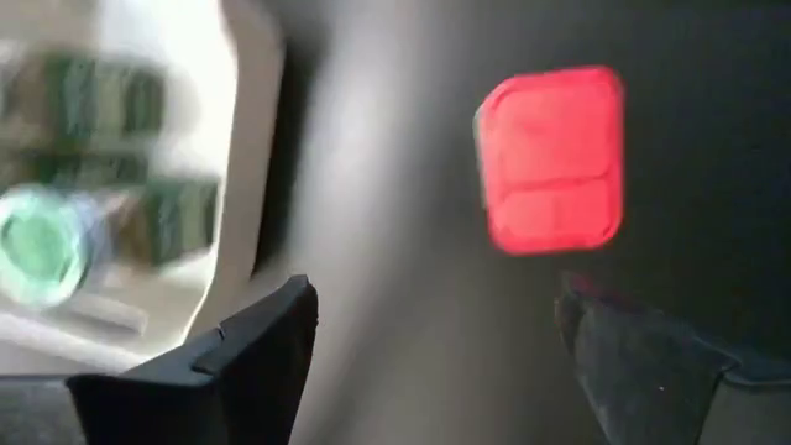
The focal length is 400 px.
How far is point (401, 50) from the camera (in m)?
0.222
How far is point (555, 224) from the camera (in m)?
0.159
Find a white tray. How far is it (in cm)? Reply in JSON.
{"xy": [210, 110], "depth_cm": 24.2}
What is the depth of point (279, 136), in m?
0.243
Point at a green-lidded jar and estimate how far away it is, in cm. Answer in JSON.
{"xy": [56, 246], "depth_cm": 15.2}
